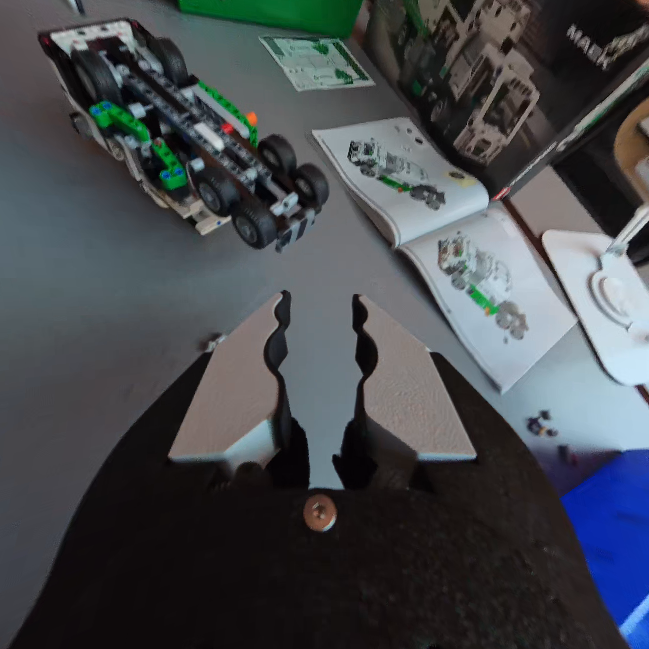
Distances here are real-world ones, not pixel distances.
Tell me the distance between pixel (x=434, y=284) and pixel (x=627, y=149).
24.5cm.
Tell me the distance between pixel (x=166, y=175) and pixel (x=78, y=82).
11.0cm.
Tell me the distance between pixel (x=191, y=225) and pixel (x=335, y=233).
14.4cm.
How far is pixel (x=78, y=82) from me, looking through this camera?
19.3cm.
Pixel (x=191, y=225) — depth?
25.6cm.
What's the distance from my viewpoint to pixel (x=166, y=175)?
17.1cm.
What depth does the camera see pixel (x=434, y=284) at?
29.2cm.
